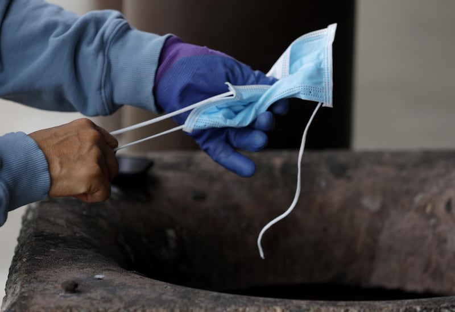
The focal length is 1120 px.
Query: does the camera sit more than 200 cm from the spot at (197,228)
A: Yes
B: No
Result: B
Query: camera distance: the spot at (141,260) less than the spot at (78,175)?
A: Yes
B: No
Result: B
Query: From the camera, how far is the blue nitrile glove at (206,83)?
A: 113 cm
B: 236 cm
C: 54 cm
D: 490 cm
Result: A
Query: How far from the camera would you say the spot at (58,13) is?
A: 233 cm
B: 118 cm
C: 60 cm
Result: B
